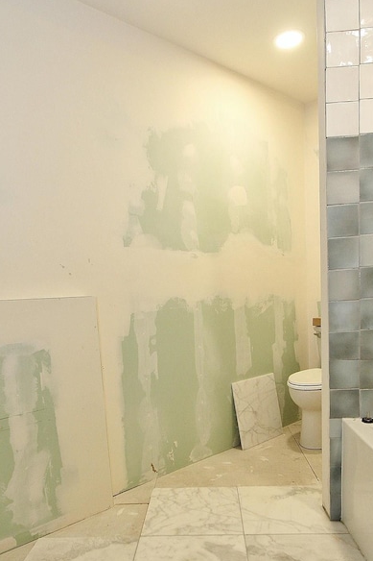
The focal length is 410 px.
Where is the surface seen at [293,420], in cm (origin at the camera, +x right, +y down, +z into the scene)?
(83, 108, 297)

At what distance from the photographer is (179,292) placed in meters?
2.39

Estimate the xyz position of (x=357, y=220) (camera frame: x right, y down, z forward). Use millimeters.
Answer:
(704, -232, 1730)

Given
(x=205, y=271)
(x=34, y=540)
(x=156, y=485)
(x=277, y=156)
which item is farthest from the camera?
(x=277, y=156)

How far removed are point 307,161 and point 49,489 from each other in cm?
285

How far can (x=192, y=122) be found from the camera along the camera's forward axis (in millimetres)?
2543

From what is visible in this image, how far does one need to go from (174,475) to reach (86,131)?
187 centimetres

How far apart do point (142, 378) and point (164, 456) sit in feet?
1.61

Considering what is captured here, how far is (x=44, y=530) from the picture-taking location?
167cm

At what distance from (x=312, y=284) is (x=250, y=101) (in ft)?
4.44

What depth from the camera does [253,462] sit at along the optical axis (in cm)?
232

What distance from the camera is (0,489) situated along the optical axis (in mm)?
1590

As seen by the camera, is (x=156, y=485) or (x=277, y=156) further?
(x=277, y=156)

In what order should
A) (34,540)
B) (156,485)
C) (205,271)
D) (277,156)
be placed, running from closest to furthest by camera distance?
1. (34,540)
2. (156,485)
3. (205,271)
4. (277,156)

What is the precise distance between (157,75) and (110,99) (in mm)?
363

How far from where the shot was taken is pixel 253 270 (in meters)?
2.83

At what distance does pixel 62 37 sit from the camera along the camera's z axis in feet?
6.78

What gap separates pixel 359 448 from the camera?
152 centimetres

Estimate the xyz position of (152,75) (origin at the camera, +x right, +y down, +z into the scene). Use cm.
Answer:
(-18, -106, 238)

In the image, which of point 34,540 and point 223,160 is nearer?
point 34,540

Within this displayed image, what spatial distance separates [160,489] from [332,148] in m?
1.80

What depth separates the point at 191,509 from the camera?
179 centimetres
